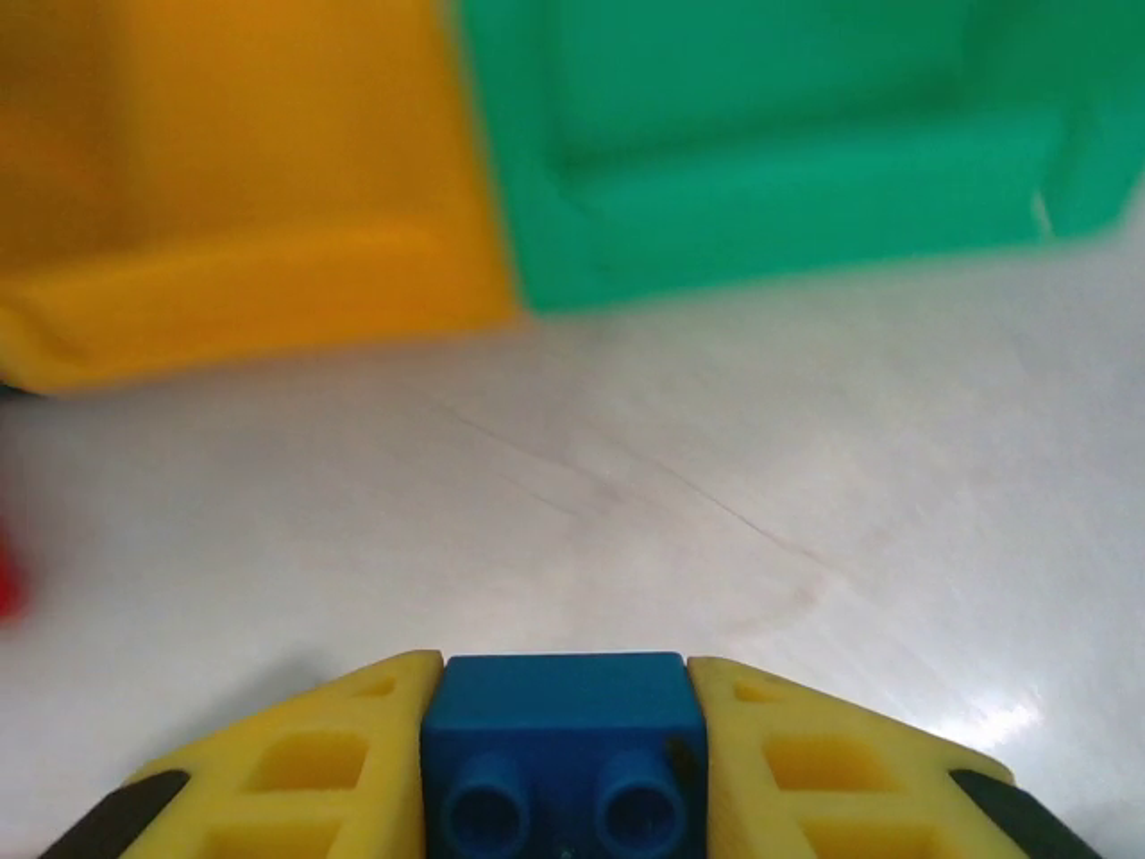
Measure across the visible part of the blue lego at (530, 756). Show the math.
Actual size ~ 2.7 cm
Edge pixels: (421, 756), (705, 756)
Apparent size = 705 - 421 = 284 px
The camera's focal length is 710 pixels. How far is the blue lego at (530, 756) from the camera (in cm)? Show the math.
Distance from the camera = focal length * actual size / apparent size = 710 * 2.7 / 284 = 6.8 cm
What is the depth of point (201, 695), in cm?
19.2
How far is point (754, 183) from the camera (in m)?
0.13
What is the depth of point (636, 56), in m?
0.18
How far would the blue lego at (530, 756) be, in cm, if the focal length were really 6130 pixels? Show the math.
Distance from the camera = focal length * actual size / apparent size = 6130 * 2.7 / 284 = 58.3 cm
